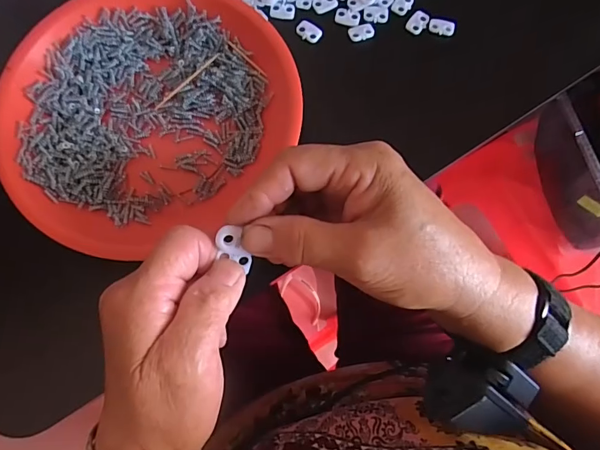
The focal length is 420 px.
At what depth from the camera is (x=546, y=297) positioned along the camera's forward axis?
0.719 ft

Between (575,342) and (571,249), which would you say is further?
(571,249)

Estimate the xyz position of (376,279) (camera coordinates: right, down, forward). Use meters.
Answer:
(0.034, 0.024, 0.191)

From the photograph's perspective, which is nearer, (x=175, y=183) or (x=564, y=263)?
(x=175, y=183)

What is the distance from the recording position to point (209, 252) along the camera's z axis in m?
0.212

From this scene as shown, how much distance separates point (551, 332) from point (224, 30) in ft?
0.911

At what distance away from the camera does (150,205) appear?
28.3 centimetres

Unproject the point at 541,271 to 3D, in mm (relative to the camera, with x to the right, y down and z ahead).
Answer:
(333, 64, 585)

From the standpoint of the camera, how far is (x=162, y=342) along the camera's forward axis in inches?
7.04

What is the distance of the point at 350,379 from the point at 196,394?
0.675 feet

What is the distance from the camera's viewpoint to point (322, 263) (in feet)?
0.639

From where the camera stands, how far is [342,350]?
0.489 m

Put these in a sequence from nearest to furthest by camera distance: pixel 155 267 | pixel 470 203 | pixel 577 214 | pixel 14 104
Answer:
pixel 155 267 < pixel 14 104 < pixel 577 214 < pixel 470 203

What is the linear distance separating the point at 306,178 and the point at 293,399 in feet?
0.738

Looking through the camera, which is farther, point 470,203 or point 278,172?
point 470,203

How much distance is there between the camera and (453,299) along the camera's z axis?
0.200m

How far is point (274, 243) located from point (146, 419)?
0.093 metres

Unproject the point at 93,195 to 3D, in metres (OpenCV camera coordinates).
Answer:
(-0.135, -0.019, 0.277)

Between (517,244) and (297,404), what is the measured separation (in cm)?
42.9

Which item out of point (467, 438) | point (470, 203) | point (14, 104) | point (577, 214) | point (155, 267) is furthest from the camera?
point (470, 203)

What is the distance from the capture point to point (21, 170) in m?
0.267

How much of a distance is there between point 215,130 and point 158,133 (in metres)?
0.040

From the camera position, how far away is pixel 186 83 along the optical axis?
29.8cm
